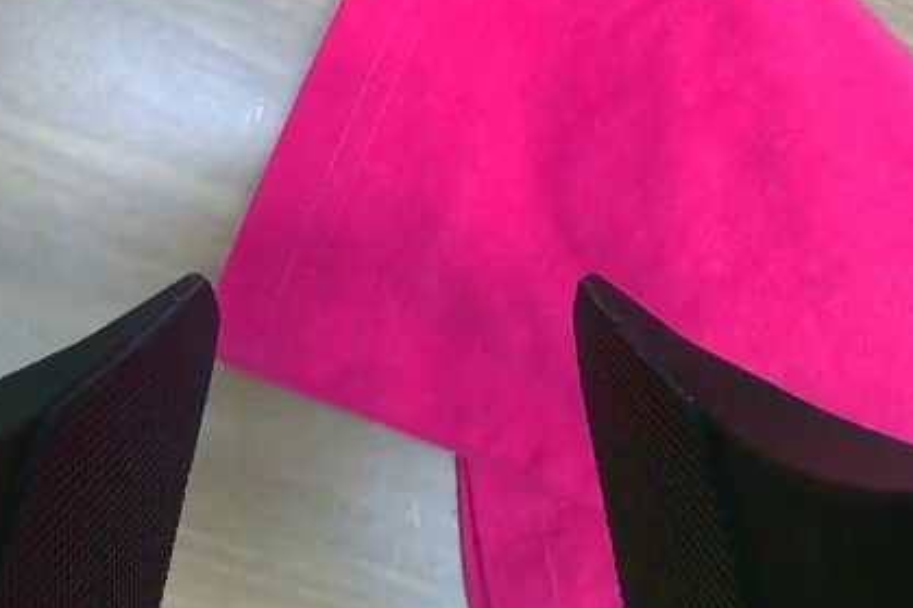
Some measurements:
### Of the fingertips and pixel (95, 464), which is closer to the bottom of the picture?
pixel (95, 464)

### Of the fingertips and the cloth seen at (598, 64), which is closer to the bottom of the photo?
the fingertips

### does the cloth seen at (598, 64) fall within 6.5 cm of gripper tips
no

